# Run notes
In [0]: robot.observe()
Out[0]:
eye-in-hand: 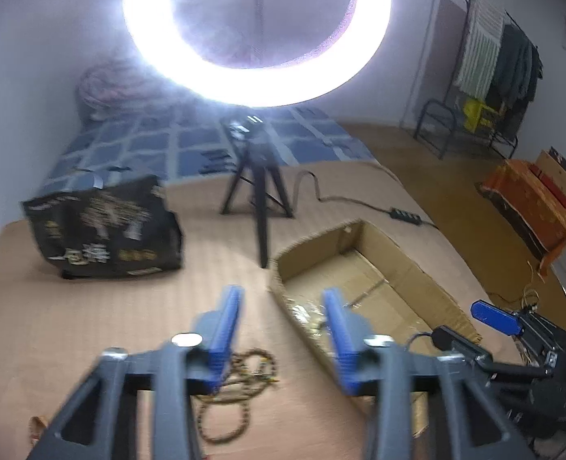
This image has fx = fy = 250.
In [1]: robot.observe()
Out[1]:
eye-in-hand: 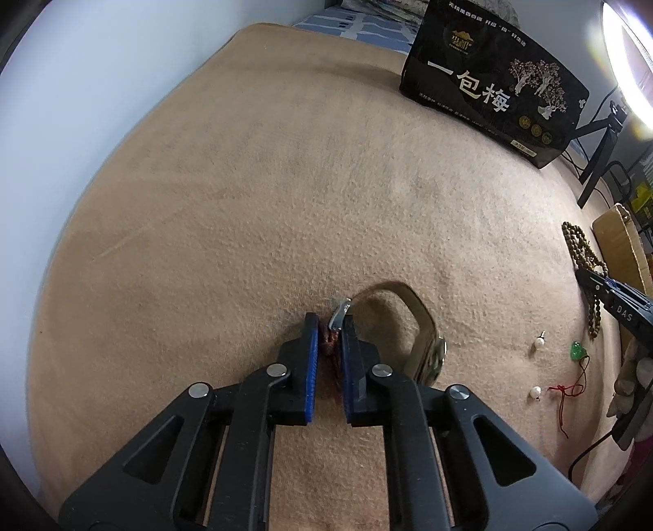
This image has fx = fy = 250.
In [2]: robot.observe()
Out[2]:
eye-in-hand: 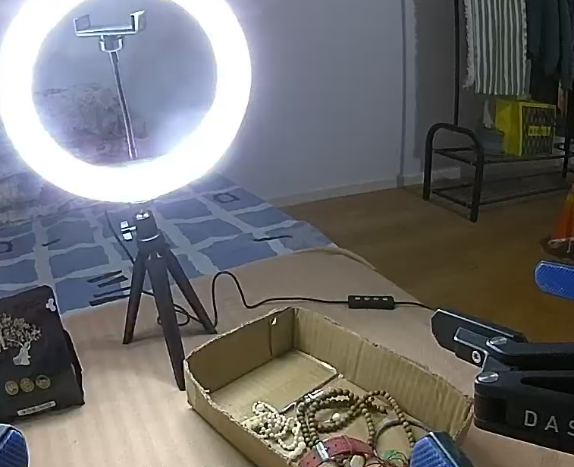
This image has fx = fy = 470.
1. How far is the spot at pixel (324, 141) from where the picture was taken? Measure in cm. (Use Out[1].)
17.7
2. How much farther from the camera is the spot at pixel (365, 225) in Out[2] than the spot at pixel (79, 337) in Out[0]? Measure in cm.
167.5
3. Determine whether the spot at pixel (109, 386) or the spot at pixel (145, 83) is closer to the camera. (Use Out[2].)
spot at pixel (109, 386)
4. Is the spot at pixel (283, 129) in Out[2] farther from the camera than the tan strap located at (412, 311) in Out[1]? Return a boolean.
True
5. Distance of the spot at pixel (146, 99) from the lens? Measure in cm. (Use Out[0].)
79.0
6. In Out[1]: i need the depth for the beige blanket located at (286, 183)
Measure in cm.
15.4
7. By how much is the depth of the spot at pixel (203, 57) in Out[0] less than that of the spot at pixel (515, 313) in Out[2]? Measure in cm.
106.5
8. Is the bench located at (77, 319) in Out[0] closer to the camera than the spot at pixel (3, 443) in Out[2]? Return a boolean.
False
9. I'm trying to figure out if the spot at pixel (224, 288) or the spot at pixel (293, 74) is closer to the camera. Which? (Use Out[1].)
spot at pixel (224, 288)
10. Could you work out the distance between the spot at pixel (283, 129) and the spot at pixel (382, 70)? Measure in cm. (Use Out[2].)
61.0
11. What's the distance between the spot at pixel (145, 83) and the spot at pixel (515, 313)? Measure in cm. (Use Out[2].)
147.6
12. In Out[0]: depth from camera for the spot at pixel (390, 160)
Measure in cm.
138.0
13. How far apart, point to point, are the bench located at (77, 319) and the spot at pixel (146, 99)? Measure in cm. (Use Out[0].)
87.9
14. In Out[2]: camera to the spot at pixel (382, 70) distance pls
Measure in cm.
214.1
